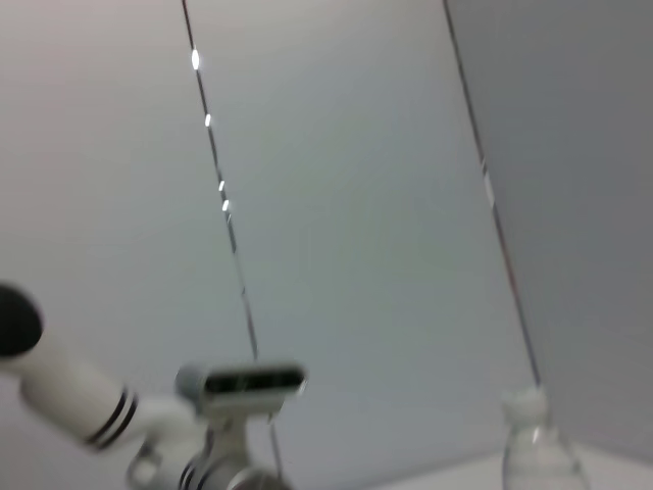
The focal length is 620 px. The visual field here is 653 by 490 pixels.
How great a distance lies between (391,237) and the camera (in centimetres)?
92.1

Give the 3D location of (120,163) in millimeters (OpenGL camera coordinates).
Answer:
(-291, 113, -850)

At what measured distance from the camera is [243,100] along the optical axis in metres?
0.899

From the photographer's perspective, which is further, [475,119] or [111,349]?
[475,119]

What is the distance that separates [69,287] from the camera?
81.8 cm

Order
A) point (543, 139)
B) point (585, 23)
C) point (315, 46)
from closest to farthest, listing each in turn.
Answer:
point (585, 23), point (543, 139), point (315, 46)

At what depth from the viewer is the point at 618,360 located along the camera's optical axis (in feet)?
2.502

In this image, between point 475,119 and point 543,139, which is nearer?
point 543,139

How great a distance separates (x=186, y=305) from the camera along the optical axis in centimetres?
84.8

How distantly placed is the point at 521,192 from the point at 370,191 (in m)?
0.216

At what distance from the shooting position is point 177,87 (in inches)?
34.63

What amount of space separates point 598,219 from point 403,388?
356mm

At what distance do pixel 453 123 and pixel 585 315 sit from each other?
0.353 m

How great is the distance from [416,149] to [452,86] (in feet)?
0.397

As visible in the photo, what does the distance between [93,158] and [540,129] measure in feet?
1.962

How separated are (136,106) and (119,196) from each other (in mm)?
129

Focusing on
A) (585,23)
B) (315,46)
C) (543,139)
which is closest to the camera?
(585,23)

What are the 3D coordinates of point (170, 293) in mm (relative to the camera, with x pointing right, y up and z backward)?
(-222, -64, -845)

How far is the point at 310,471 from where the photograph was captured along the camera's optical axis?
0.860 m

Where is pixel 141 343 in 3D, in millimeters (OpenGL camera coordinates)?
(-257, -130, -830)

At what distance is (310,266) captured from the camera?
0.891 metres

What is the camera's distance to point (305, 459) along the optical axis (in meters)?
0.860

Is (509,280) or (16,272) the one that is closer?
(16,272)
